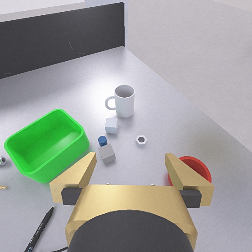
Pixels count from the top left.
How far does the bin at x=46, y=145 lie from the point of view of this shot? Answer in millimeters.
Looks like 437 millimeters.
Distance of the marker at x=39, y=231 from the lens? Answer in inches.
Looks like 11.9 inches.
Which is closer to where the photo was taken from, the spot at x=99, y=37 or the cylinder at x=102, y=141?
The cylinder at x=102, y=141, it seems.
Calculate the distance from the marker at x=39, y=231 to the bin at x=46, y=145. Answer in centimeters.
It comes to 22.5 centimeters.
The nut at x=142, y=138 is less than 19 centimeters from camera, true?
No
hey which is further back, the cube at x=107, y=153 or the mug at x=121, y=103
The mug is further.
